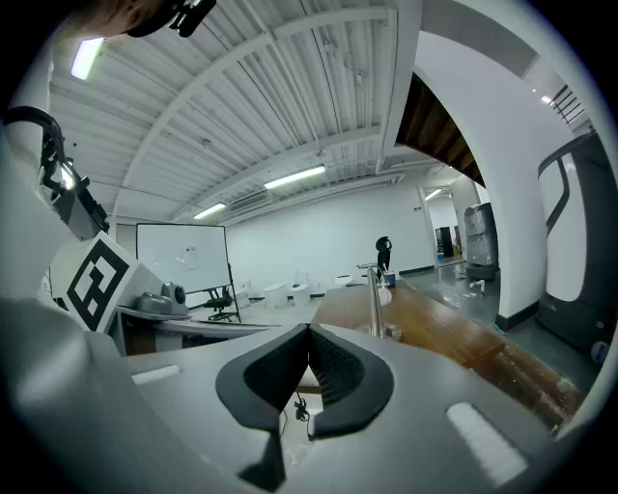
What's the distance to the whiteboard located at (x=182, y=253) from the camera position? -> 151 centimeters
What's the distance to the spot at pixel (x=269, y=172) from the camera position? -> 251 centimeters
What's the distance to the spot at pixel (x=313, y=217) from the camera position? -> 336 centimeters
